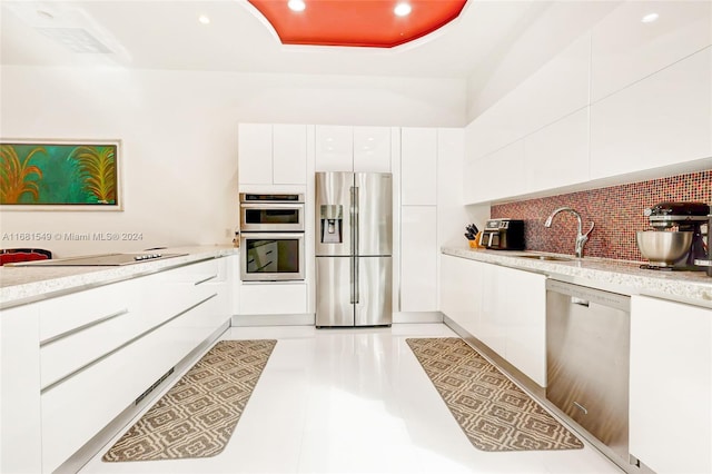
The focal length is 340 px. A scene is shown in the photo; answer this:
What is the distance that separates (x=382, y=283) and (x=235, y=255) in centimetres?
161

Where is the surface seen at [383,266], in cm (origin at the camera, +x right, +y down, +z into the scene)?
(29, 32, 363)

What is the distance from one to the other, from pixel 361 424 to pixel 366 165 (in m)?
2.61

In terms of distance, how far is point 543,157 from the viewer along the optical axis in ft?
7.86

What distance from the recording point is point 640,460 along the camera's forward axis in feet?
4.41

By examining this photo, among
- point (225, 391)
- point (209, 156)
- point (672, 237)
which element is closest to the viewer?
point (672, 237)

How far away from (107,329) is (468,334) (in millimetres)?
2750

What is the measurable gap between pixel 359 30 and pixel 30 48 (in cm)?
362

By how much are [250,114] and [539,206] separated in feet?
11.1

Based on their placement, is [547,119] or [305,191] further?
[305,191]

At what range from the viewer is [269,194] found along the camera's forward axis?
3564mm

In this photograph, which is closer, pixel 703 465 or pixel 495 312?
pixel 703 465

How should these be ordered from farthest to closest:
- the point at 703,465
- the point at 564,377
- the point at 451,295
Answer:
1. the point at 451,295
2. the point at 564,377
3. the point at 703,465

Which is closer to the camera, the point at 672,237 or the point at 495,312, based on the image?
the point at 672,237

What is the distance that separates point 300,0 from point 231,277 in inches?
101

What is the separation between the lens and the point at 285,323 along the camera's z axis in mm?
3717

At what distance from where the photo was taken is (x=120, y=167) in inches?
159

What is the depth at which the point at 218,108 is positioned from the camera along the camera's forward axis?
4.10 m

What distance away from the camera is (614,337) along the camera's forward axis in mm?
1482

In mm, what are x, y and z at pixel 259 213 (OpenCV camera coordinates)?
(-1013, -252, 3539)

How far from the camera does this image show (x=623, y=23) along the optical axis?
1686 mm

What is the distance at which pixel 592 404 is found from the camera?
161 cm

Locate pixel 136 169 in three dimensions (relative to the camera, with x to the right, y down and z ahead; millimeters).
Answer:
(-2660, -815, 4070)
